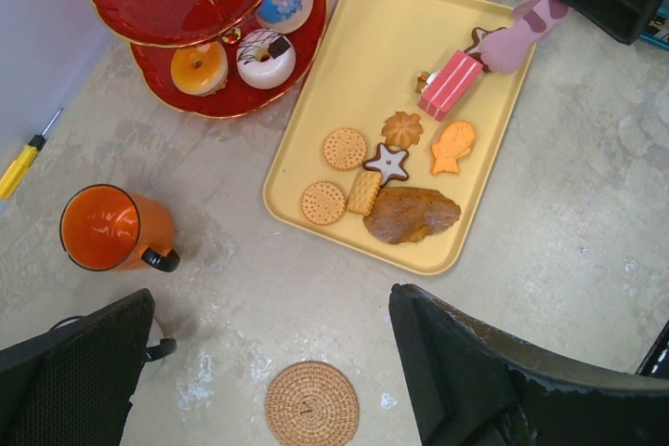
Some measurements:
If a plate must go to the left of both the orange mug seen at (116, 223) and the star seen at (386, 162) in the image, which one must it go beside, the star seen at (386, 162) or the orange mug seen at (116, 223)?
the orange mug
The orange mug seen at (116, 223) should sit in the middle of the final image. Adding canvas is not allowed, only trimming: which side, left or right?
right
